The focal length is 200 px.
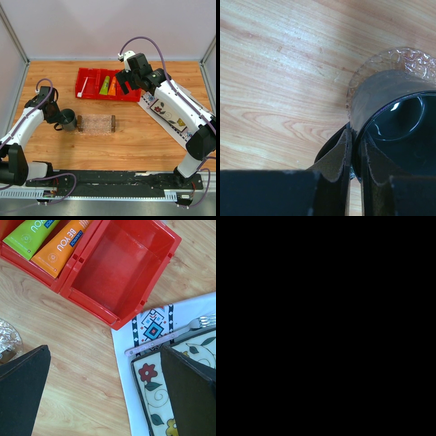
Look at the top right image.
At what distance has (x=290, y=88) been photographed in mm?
213

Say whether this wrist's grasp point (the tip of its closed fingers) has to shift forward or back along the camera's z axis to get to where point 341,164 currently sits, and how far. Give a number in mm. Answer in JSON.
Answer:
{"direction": "back", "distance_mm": 66}

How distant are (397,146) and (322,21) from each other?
14.6cm

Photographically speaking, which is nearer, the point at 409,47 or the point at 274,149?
the point at 409,47

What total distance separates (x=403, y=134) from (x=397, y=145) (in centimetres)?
1.5

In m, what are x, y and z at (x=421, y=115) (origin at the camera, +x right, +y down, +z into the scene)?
(0.100, 0.008, 0.197)

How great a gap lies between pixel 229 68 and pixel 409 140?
0.196 m

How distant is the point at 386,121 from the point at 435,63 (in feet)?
0.271

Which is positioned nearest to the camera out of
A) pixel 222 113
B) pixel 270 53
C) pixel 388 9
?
pixel 388 9

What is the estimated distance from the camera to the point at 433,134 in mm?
173

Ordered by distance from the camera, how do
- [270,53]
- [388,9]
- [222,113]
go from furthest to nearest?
[222,113] → [270,53] → [388,9]

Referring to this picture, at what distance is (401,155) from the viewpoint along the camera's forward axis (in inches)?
7.28

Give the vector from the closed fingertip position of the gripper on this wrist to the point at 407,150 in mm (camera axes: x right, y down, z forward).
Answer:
(59, 24, 40)

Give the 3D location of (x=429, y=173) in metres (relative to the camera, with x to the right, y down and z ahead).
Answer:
(0.087, 0.057, 0.155)

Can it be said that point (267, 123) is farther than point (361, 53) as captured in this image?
Yes

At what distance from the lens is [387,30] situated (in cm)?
18.5

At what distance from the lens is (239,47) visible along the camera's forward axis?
19.7 cm

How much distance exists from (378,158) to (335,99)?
0.135m

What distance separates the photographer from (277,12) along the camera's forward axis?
7.19 inches

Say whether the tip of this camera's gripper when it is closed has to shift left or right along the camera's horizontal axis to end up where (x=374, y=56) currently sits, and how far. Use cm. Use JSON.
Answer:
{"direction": "right", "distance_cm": 2.5}

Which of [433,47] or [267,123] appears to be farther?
[267,123]

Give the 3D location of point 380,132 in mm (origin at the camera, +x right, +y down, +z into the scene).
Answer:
(59, 28, 213)

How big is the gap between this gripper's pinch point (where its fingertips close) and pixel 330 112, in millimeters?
80

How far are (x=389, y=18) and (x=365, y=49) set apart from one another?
0.122ft

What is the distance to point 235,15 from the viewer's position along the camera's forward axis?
18.5cm

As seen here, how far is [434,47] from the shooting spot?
0.190 m

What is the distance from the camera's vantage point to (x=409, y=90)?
4.98 inches
